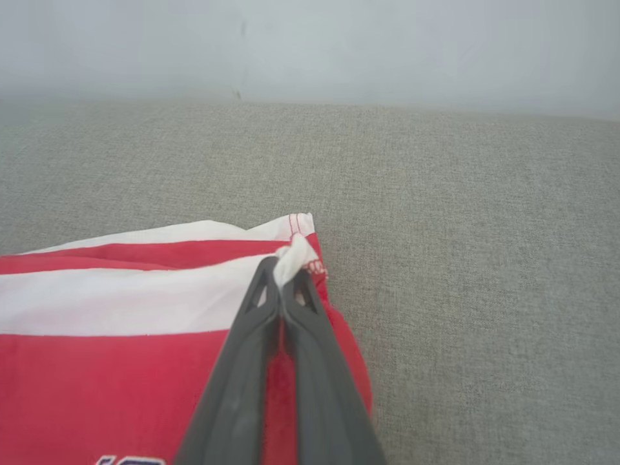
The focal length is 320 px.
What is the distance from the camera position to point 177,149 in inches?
10.58

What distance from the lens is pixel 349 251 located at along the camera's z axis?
0.20 metres

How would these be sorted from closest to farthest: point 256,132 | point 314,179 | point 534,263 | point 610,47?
1. point 534,263
2. point 314,179
3. point 256,132
4. point 610,47

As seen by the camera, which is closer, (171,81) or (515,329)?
(515,329)

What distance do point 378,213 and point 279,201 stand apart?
70 mm

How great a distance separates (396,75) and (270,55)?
0.16m

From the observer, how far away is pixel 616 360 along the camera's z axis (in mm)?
164

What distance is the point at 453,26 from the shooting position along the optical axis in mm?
361

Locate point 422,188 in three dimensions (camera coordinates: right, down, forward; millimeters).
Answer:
(81, -31, 232)

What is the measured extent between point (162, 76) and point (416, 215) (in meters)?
0.43

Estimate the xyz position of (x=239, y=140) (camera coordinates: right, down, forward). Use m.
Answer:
(-0.061, -0.079, 0.273)

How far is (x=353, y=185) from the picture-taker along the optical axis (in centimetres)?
23.6

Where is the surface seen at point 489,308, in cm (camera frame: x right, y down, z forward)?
(10.3, 4.4, 18.1)

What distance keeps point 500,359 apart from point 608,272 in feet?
0.32

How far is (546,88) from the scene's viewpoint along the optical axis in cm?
39.6

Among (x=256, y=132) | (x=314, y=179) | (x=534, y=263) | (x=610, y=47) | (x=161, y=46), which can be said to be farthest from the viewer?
(x=161, y=46)

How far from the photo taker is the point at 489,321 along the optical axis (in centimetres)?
17.7

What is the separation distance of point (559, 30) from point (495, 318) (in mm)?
348

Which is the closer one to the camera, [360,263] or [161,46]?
[360,263]

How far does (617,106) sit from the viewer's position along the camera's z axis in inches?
15.58

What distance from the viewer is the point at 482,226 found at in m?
0.21

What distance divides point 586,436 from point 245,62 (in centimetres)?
48.4

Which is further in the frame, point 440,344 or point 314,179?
point 314,179
